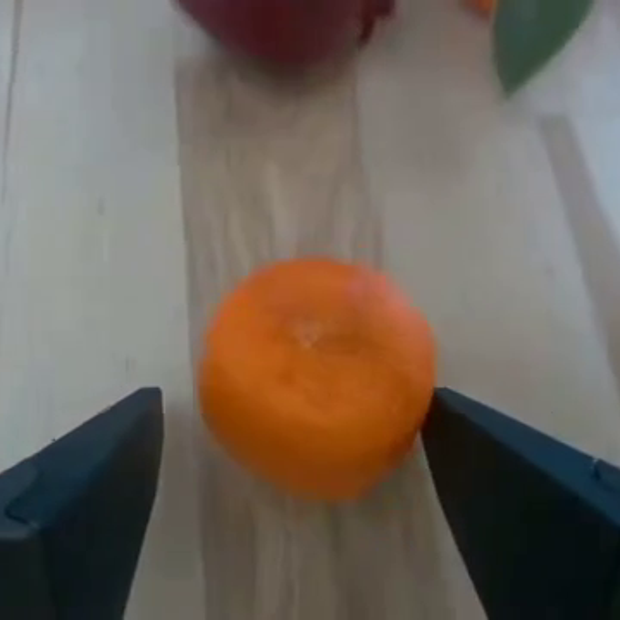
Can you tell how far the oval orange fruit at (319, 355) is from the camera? That's 0.10 m.
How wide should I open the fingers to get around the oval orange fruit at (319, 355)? 0.04 m
